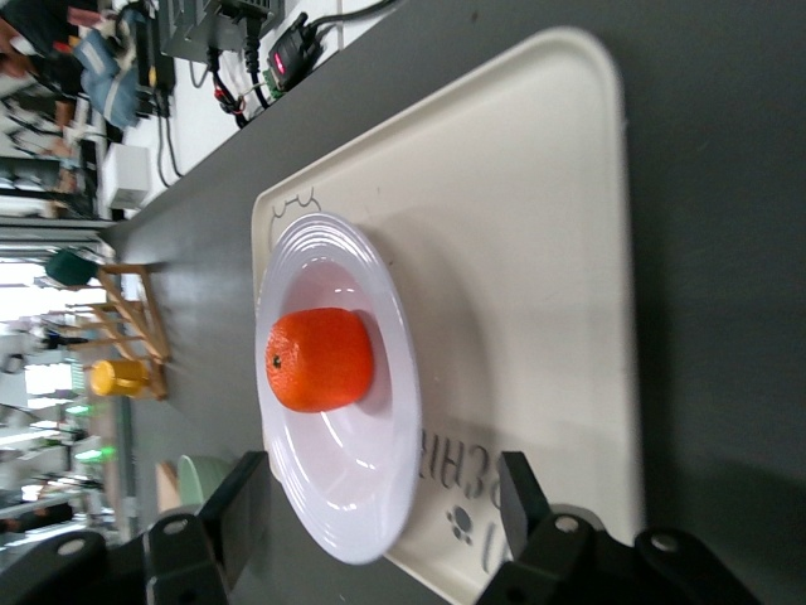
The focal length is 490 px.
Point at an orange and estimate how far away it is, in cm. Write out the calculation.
Position in the image: (320, 364)
Endpoints: (265, 368), (371, 351)
Size in pixels = √((371 - 265)² + (368 - 351)²) = 107 px
Actual size ≈ 6.9 cm
Depth = focal length · actual size / size in pixels = 490 · 6.9 / 107 = 31.6 cm
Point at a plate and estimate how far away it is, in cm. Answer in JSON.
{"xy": [345, 463], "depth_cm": 34.8}
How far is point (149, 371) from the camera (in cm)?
95.3
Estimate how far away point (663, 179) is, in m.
0.17
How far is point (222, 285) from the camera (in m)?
0.60
